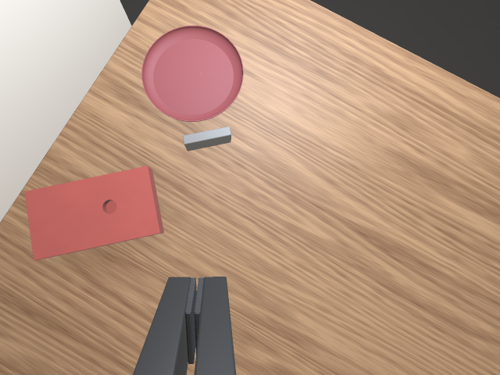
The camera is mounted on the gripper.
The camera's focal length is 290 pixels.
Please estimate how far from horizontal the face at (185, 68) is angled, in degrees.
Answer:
~0°
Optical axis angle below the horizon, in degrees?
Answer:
~81°
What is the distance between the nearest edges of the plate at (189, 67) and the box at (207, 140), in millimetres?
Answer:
~26 mm
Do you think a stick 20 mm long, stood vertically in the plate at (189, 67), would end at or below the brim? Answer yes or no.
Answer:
no
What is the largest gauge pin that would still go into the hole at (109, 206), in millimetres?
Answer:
~21 mm
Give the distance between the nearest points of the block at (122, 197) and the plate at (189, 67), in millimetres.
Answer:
~86 mm
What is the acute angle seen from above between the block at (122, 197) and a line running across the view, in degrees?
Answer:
~13°
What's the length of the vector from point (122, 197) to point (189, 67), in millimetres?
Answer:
~237 mm
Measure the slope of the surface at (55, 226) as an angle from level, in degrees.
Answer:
~0°
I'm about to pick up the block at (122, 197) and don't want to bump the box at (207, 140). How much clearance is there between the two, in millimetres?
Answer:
~63 mm
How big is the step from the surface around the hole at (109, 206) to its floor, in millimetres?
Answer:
~12 mm
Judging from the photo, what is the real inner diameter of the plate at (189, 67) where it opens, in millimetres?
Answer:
~161 mm
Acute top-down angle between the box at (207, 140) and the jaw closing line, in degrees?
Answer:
~11°
